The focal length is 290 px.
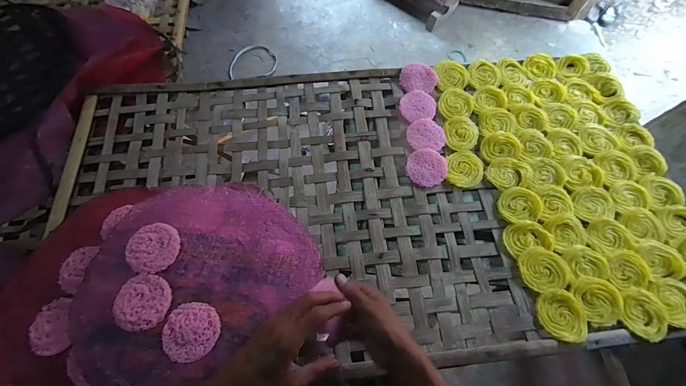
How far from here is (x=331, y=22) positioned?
209.0 cm

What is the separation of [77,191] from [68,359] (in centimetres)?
30.4

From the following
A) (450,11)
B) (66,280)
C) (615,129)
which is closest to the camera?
(66,280)

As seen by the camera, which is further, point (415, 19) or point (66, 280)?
point (415, 19)

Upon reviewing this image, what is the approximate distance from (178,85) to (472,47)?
6.245 ft

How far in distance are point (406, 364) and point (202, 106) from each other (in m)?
0.625

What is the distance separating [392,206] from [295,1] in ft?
7.257

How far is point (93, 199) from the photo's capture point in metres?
0.556

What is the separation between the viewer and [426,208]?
56.0 centimetres

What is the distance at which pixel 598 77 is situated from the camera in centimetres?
65.6

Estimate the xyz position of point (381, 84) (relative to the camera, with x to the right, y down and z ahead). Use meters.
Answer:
(0.088, -0.245, 0.660)

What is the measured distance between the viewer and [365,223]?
0.563 meters

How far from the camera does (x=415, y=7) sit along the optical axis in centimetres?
199.3

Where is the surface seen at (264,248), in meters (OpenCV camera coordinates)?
(-0.136, 0.096, 0.507)

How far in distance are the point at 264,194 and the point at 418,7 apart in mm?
1985

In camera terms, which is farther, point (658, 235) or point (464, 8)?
point (464, 8)

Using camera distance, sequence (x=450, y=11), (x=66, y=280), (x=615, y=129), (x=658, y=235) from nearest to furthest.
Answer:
(x=66, y=280) < (x=658, y=235) < (x=615, y=129) < (x=450, y=11)

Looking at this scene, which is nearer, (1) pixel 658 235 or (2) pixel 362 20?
(1) pixel 658 235

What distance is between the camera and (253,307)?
466 millimetres

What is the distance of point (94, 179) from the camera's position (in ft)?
1.905

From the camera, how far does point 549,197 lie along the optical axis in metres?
0.555

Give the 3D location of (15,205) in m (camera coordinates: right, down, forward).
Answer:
(-0.642, 0.024, 0.573)

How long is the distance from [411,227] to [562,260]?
0.259 m
